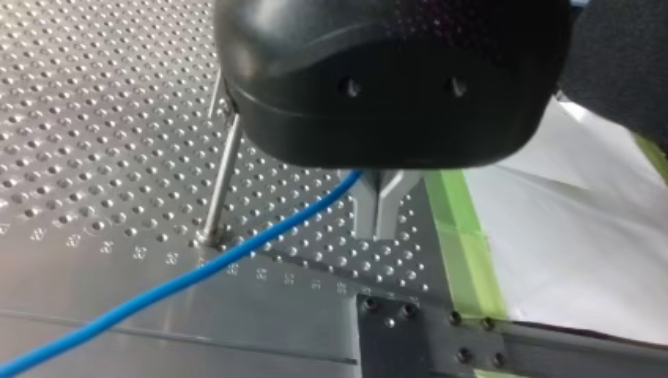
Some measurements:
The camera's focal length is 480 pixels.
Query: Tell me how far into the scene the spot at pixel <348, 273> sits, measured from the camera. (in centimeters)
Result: roughly 36.1 cm
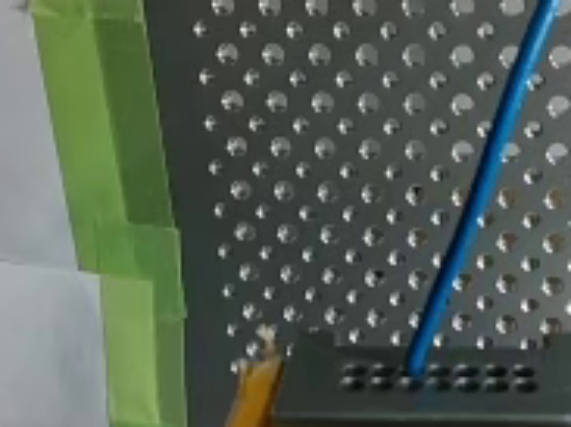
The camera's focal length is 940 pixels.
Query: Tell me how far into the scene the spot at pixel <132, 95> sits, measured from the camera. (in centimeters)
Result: roughly 42.7 cm
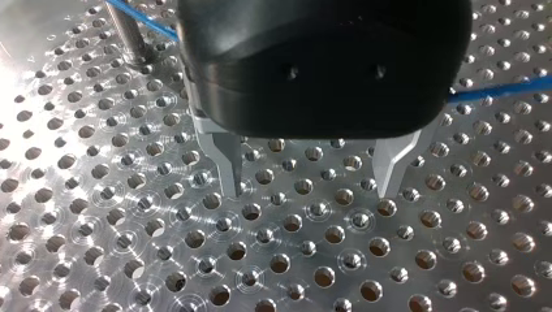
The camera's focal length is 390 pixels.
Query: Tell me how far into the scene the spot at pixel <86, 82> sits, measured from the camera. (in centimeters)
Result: roughly 23.2 cm
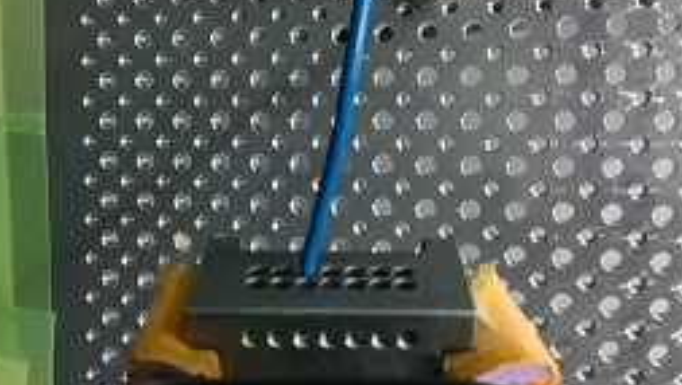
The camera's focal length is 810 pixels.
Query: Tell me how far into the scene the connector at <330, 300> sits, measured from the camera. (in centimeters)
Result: roughly 11.5 cm
